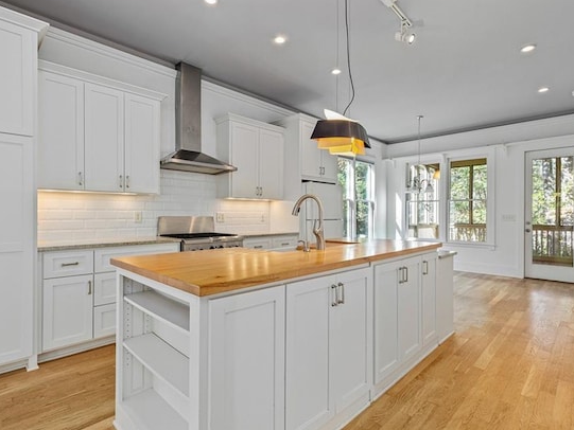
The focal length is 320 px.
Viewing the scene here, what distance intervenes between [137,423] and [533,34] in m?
4.47

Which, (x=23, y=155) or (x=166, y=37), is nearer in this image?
(x=23, y=155)

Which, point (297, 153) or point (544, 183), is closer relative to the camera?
point (297, 153)

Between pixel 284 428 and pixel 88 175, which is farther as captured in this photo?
pixel 88 175

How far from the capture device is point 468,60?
3.71 m

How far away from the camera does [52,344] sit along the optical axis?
2511mm

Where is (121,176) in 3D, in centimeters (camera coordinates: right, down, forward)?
(-162, -38, 313)

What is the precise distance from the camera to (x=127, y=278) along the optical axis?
5.73 feet

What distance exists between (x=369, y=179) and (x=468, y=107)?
2.52 meters

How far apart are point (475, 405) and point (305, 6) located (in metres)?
3.19

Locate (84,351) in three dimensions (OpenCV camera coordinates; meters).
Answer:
(-1.74, 1.17, 2.74)

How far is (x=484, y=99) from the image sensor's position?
4.98 metres

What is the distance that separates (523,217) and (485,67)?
3326 millimetres

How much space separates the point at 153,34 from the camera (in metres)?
3.14

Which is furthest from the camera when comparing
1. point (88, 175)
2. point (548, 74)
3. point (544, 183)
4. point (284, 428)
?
point (544, 183)

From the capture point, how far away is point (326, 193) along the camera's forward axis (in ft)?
16.2

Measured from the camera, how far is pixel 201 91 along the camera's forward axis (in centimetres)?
398

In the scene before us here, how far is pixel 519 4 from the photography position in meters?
2.71

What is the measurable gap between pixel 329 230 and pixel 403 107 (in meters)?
2.42

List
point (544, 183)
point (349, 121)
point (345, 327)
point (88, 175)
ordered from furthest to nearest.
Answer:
point (544, 183) > point (88, 175) > point (349, 121) > point (345, 327)

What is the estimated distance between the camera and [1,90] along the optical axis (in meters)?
2.28

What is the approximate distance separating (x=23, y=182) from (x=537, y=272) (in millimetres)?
7428

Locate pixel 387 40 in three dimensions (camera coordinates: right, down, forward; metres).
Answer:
(1.01, -1.75, 3.25)
